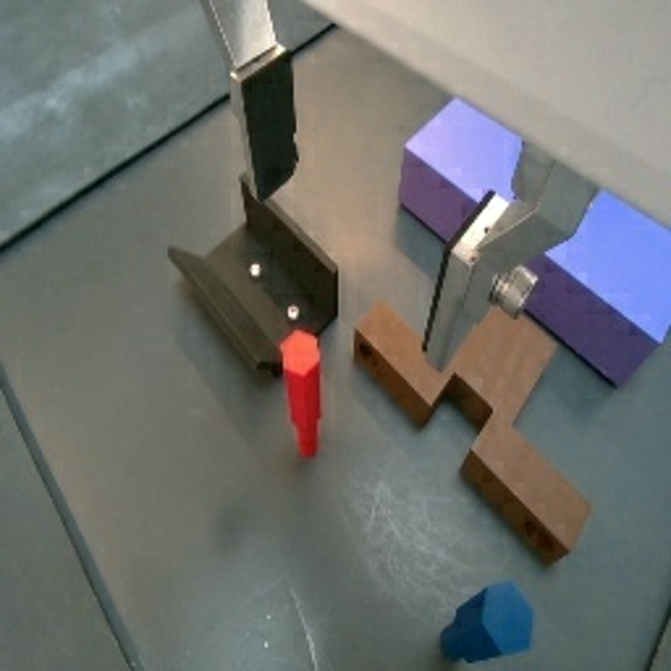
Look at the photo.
Check: the board at [467, 163] nearer than 850 mm to camera?
Yes.
I need to know which is nearer the camera, the point at [287, 373] or the fixture at [258, 289]. Use a full sentence.
In the depth comparison of the point at [287, 373] and the fixture at [258, 289], the closer one is the point at [287, 373].
From the camera's point of view, which is nearer: the red peg at [305, 394] or the point at [305, 174]? Use a full sentence.
For the red peg at [305, 394] versus the point at [305, 174], closer to the camera is the red peg at [305, 394].
How far is the point at [158, 226] from where the picture was taken? Use a full sentence.
The point at [158, 226] sits 405 mm from the camera.
